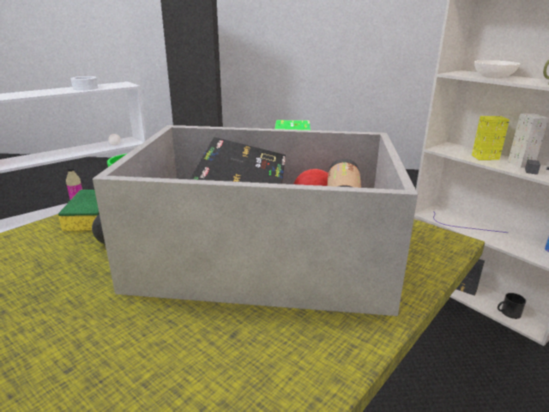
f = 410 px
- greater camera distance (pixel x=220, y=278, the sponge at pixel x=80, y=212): The sponge at pixel x=80, y=212.
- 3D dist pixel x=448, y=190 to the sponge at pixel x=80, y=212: 172.0 centimetres.
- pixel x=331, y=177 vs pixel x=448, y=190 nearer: Pixel x=331, y=177.
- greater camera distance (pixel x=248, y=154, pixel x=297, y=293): Pixel x=248, y=154.
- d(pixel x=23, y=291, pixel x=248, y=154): 37.4 centimetres.
